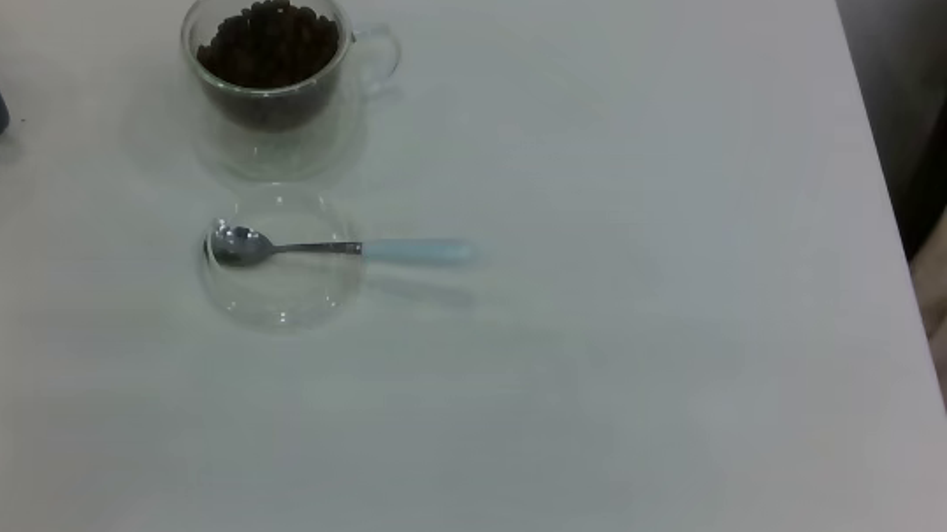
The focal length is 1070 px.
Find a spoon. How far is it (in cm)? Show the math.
Position in the image: (238, 246)
Edge pixels: (207, 241), (465, 263)
Apparent size = √((465 - 207)² + (263 - 241)²) = 259 px
Actual size ≈ 13.8 cm
Depth = focal length · actual size / apparent size = 1070 · 13.8 / 259 = 57.0 cm
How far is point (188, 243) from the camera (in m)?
0.579
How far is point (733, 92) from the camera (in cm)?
64.0
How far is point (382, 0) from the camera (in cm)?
68.1
